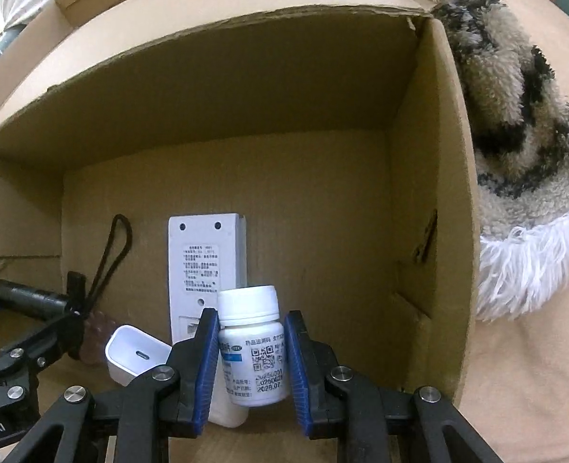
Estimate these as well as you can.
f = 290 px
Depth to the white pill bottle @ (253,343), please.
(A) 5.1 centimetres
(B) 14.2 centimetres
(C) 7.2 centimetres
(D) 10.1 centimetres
D
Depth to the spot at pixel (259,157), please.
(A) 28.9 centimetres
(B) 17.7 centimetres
B
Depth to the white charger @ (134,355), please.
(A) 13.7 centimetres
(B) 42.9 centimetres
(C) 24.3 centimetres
A
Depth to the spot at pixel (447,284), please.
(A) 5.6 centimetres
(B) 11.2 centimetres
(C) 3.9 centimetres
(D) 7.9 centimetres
D
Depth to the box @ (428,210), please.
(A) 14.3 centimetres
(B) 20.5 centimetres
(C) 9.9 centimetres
C
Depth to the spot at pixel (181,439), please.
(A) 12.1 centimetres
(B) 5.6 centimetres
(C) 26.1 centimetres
A
